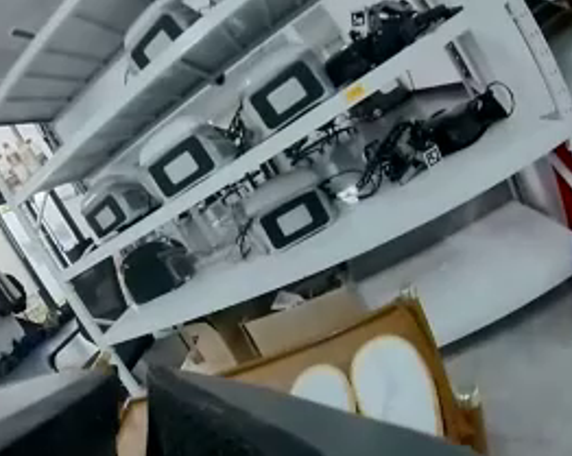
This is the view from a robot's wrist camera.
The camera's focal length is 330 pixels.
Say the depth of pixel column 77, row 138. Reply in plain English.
1.01 m or so.

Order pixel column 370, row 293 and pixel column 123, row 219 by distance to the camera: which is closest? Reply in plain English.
The closer one is pixel column 123, row 219.

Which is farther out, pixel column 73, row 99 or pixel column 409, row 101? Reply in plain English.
Pixel column 409, row 101 is more distant.

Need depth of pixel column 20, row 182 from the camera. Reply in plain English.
Maybe 1.12 m.

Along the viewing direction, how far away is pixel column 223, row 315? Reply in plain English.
I'd estimate 1.36 m.

